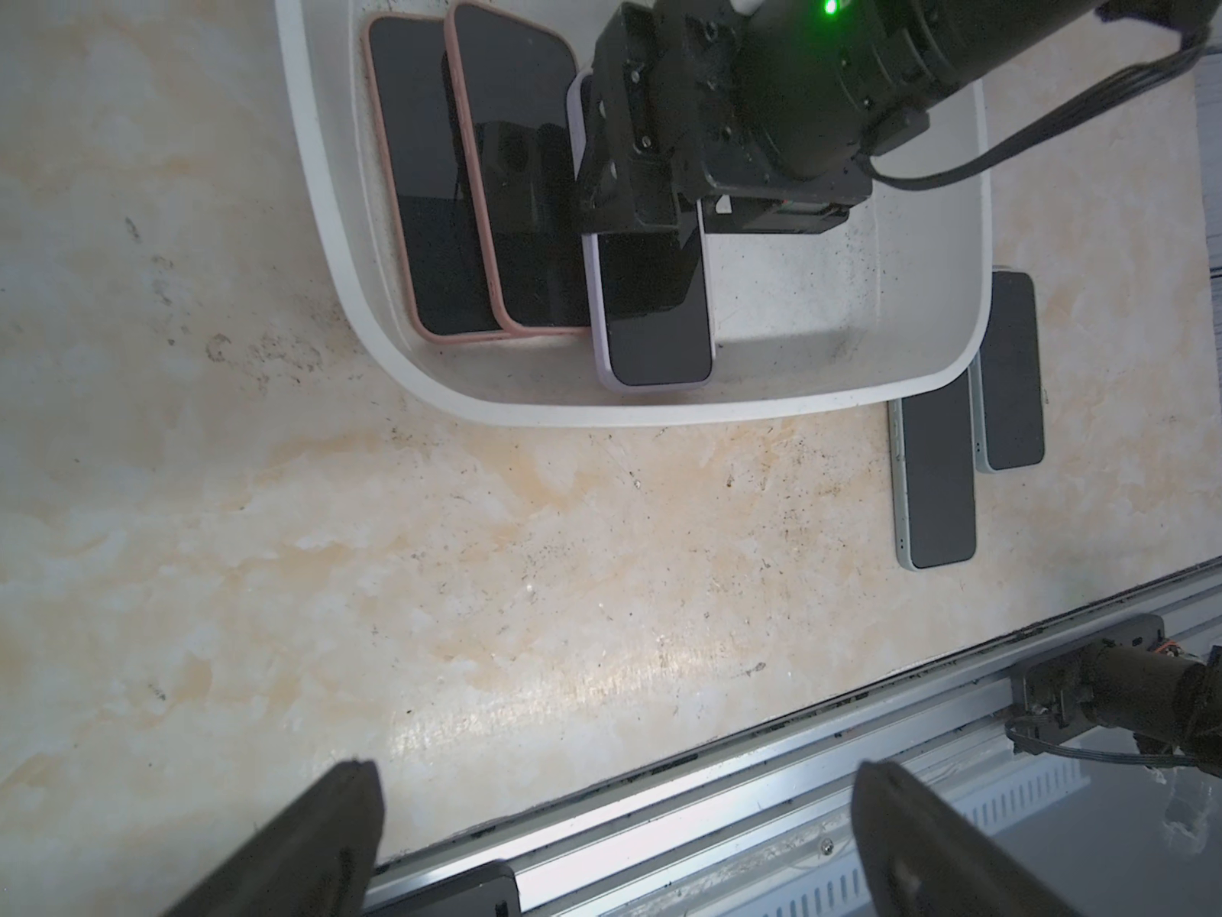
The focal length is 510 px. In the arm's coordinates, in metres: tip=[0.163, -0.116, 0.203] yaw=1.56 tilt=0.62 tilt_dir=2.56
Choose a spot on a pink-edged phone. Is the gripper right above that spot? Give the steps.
Pink-edged phone: at (443, 272)
Spot straight below the gripper: (469, 593)
Error right in the picture ≈ -0.016 m
Error up in the picture ≈ 0.154 m
Picture right, in the arm's axes = (cos(yaw), sin(yaw)) = (cos(1.56), sin(1.56)) = (0.011, 1.000)
Picture up, in the arm's axes = (-sin(yaw), cos(yaw)) = (-1.000, 0.011)
Move = error right · picture right + error up · picture up = -0.016 · (0.011, 1.000) + 0.154 · (-1.000, 0.011) = (-0.154, -0.014) m
Goal = tip + move = (0.163, -0.116) + (-0.154, -0.014) = (0.009, -0.130) m
Distance to move = √((-0.154)² + (-0.014)²) = 0.155 m
Lined up (within 0.02 m)? 0.155 ≥ 0.02, so no
